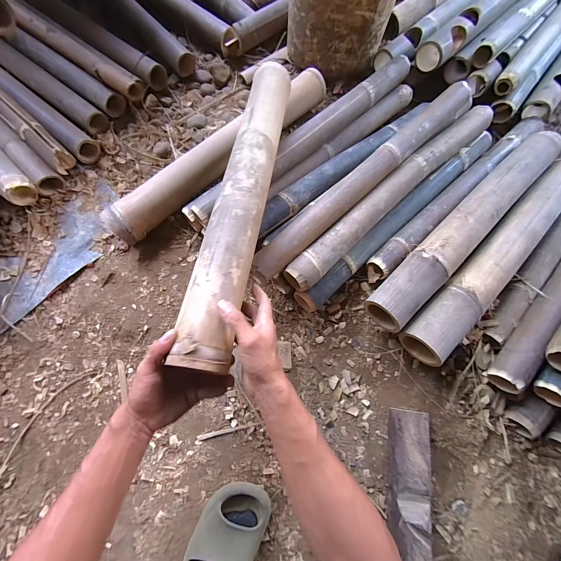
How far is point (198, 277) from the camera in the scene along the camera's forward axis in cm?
36.9

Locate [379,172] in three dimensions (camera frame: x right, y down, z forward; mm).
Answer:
(204, -222, 554)

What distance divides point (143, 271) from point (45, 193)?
11.75 inches

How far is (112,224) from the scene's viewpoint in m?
0.538

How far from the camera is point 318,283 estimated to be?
547mm

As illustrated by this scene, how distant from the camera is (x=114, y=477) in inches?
11.98

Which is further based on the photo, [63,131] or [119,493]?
[63,131]

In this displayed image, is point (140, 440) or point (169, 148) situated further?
point (169, 148)

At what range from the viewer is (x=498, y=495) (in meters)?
0.507

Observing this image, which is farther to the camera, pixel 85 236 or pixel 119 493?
pixel 85 236

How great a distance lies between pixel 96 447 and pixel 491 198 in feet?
2.566

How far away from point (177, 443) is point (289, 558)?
0.278 m

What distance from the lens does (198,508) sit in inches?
19.18

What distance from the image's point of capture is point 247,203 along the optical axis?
1.374ft

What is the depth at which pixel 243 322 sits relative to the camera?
0.323 m

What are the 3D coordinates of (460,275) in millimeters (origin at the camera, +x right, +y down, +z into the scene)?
(361, -10, 542)

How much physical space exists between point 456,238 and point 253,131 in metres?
0.432

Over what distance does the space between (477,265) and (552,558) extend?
54.3 cm

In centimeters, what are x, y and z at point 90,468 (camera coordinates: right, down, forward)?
(-21.2, 20.8, 30.0)

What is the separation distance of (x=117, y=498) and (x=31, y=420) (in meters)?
0.373

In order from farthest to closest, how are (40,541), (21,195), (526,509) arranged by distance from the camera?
(21,195)
(526,509)
(40,541)

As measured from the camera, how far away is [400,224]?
0.605 meters

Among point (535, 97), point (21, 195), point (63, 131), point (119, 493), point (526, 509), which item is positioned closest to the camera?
point (119, 493)
